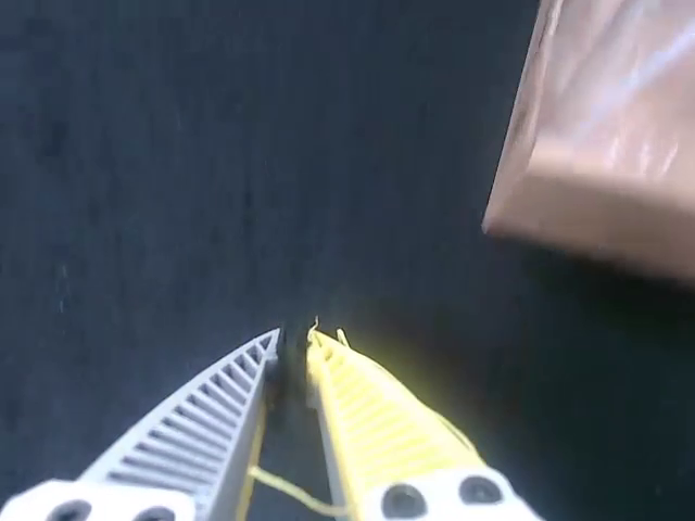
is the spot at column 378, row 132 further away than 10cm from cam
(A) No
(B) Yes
(B) Yes
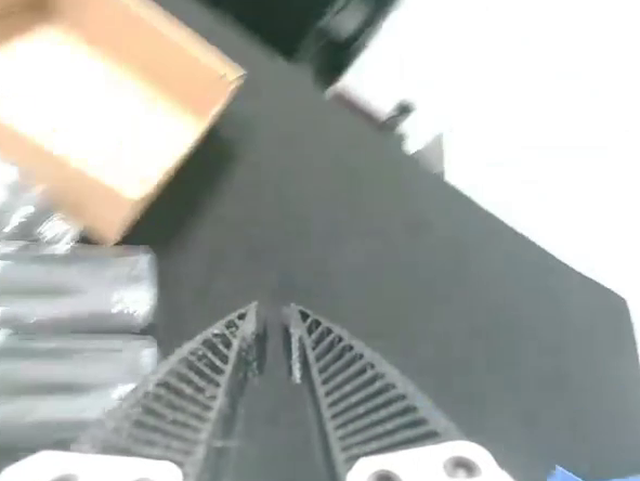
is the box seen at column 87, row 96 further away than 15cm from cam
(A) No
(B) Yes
(B) Yes
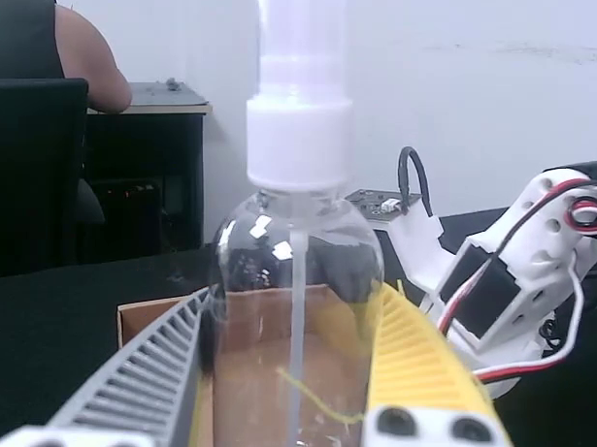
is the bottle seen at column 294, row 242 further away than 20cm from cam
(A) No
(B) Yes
(A) No
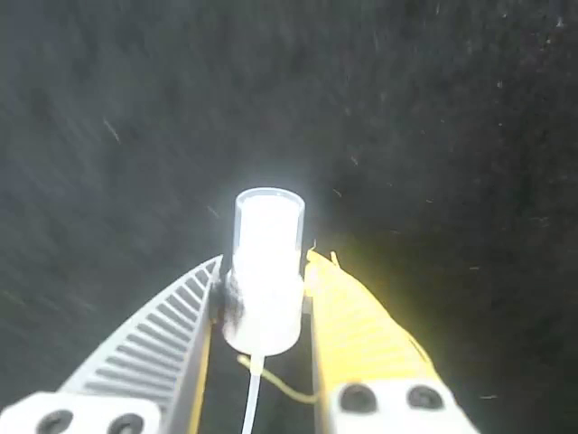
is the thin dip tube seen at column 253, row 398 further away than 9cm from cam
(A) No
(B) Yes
(B) Yes
